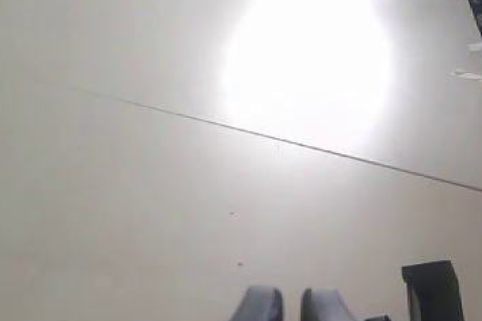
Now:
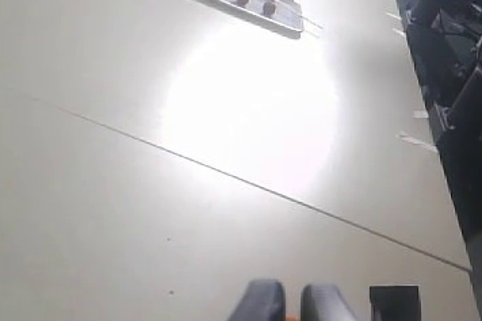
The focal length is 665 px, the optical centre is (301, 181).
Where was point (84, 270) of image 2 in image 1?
[156, 253]
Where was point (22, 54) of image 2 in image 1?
[73, 50]
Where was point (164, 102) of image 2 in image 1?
[213, 76]
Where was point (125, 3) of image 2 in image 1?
out of view
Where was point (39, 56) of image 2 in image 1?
[90, 49]
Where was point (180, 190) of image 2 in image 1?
[238, 162]
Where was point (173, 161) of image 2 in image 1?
[228, 135]
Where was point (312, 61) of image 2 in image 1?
[357, 9]
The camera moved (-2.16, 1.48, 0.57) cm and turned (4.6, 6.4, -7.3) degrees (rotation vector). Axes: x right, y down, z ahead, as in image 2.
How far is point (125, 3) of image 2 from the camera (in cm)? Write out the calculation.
In image 1: out of view, so can't triangulate
Depth ≈ 109.1 cm
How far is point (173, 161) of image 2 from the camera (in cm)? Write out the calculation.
In image 1: (228, 135)
Lens distortion: small
Corrected for the turn = (228, 135) rotated by (-4.6, -6.4, 7.3) degrees = (155, 174)
Shift in x = 155 − 173 = -18 px
Pixels from centre = 155 − 301 = -146 px
Depth = (focal length × move right − pixels from centre × move ahead) / shift = (665 × (-2.16) − (-146) × 0.57) / (-18) = (-1436.4 − (-83.22)) / (-18) = -1353.18 / (-18) = 75.2 cm
